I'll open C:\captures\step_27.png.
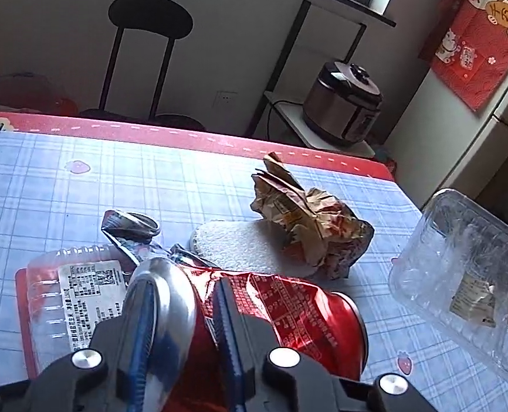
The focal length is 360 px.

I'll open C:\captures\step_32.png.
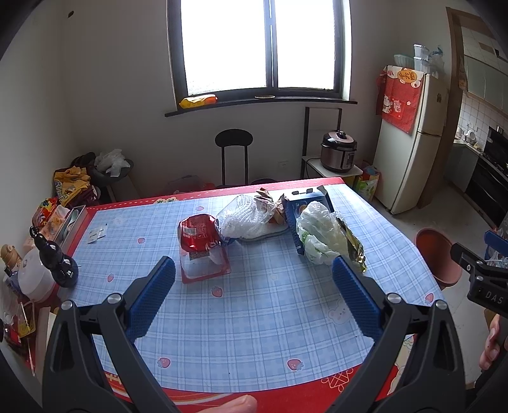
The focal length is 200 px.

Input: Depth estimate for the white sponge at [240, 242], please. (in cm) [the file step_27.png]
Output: 37.2 centimetres
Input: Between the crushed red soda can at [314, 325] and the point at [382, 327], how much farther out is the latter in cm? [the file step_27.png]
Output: 27.4 centimetres
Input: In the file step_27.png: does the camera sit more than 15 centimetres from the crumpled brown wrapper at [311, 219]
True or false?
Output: true
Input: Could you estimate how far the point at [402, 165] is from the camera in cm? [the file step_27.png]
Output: 180.9 centimetres
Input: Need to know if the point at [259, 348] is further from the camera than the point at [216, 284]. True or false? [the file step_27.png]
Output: false
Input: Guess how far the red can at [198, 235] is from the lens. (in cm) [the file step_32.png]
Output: 44.0 centimetres
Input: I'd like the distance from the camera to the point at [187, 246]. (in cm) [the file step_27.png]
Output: 36.9 centimetres
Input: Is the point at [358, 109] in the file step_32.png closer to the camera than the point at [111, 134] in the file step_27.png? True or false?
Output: false
